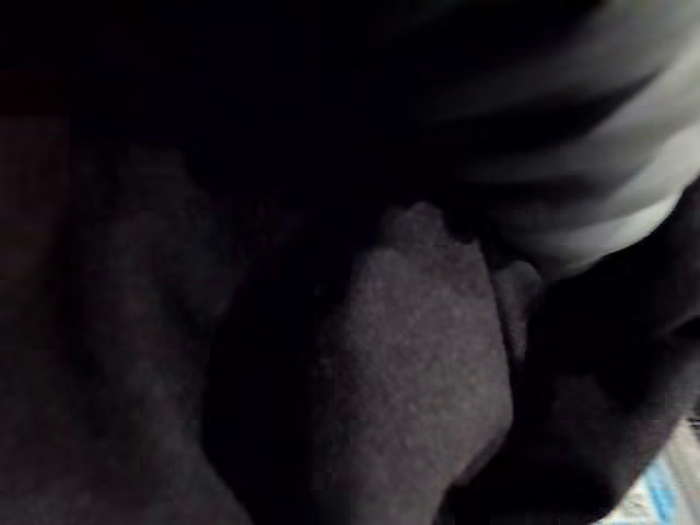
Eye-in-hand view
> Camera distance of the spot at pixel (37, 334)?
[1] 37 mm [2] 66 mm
2
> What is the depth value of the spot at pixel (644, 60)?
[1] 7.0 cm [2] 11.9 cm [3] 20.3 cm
1
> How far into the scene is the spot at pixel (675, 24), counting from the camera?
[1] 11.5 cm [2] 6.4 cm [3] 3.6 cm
2
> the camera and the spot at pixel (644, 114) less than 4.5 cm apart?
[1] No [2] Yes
1
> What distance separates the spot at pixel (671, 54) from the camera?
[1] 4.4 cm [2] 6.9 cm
2
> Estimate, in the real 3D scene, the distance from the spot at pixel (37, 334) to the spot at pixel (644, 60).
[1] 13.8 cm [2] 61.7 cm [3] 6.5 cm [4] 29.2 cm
1
